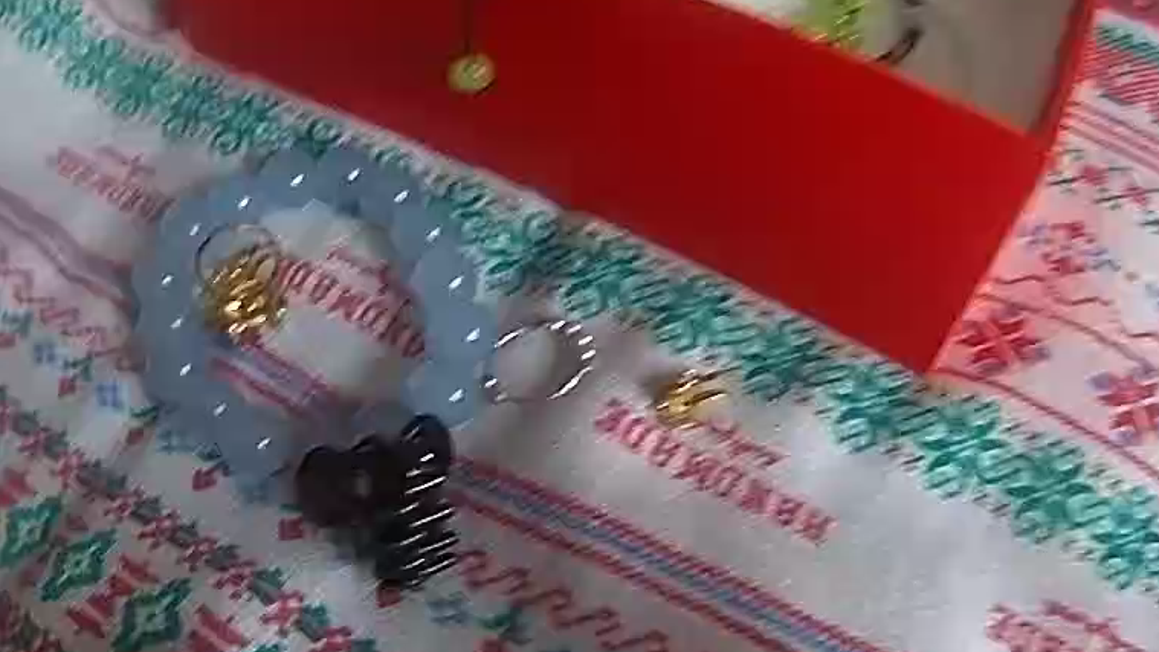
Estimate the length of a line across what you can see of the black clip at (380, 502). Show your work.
True size ≈ 2.5 cm
Edges: (360, 437), (408, 589)
Size in pixels = √((408 - 360)² + (589 - 437)²) = 159 px
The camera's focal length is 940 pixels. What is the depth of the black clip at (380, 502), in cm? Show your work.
Depth = focal length × true size / size in pixels = 940 × 2.5 / 159 = 14.8 cm
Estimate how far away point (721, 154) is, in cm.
14.0
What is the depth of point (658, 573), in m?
0.139
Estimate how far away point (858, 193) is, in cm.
13.2
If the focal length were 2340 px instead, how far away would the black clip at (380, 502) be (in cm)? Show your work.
Depth = focal length × true size / size in pixels = 2340 × 2.5 / 159 = 36.8 cm
